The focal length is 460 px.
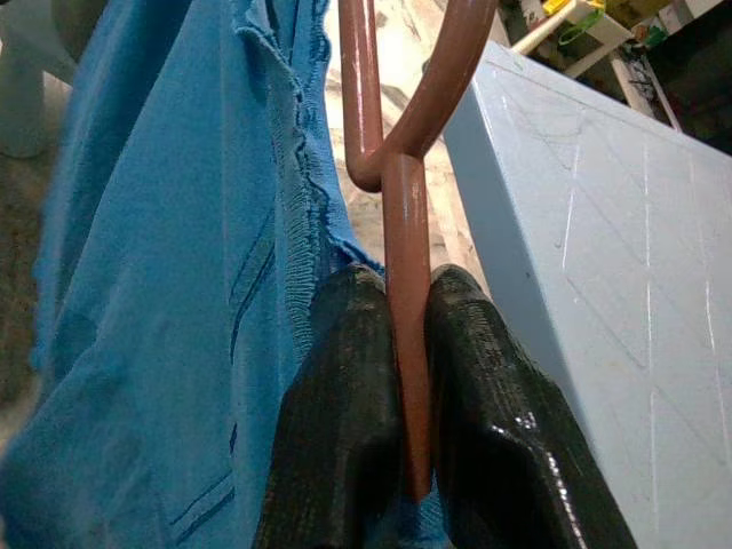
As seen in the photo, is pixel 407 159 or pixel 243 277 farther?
pixel 243 277

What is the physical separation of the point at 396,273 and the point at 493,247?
0.263m

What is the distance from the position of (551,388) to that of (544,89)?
446 millimetres

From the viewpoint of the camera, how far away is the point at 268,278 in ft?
0.393

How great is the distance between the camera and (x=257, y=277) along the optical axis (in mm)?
122

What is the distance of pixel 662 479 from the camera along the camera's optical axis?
0.980 feet

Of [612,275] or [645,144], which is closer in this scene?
[612,275]

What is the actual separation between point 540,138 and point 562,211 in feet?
0.231

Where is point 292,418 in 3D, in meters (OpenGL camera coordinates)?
(-0.009, -0.019, -0.061)

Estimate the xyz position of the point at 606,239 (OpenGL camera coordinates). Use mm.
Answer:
(209, 25, -400)

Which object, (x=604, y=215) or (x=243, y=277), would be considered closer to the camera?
(x=243, y=277)

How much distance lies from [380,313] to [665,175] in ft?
2.068

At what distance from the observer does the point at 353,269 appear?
0.291 ft

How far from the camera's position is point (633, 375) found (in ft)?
1.096

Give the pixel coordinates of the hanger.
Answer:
(428, 112)

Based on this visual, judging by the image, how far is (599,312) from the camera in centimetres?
34.3

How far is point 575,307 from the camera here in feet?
1.058

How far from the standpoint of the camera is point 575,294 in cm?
33.0
